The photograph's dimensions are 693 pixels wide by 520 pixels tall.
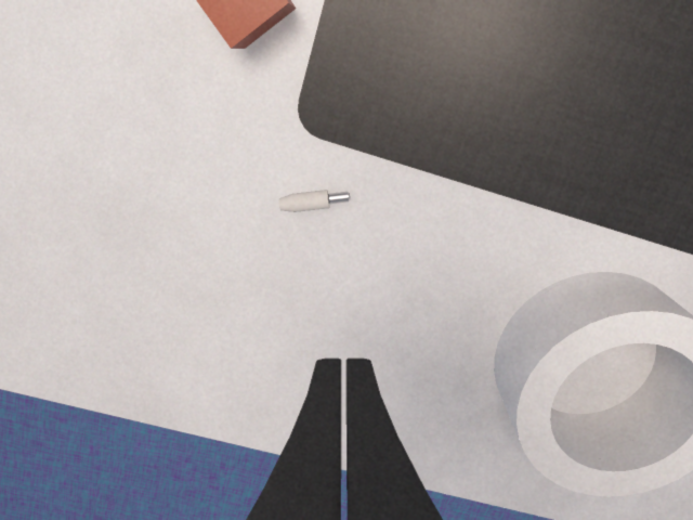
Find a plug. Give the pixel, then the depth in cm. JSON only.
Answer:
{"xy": [312, 200], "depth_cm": 27.2}

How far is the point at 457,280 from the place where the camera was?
0.296 meters

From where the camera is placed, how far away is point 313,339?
31.0cm

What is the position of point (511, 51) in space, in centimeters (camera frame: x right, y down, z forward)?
(7.7, -9.7, 25.2)

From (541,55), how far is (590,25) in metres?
0.024

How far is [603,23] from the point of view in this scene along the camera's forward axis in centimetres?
24.7

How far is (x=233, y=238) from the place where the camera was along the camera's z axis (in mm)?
289

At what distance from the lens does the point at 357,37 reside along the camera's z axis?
25.1 centimetres

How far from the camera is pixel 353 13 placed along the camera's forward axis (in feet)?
0.813

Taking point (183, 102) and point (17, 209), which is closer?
point (183, 102)

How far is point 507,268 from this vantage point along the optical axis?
11.52 inches

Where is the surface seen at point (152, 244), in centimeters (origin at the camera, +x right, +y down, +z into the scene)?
(-10.4, -0.8, 29.1)

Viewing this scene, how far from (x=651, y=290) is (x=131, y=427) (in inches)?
57.97

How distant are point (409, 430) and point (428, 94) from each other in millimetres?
197

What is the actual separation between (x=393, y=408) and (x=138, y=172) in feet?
0.643

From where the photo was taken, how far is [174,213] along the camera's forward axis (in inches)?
11.23
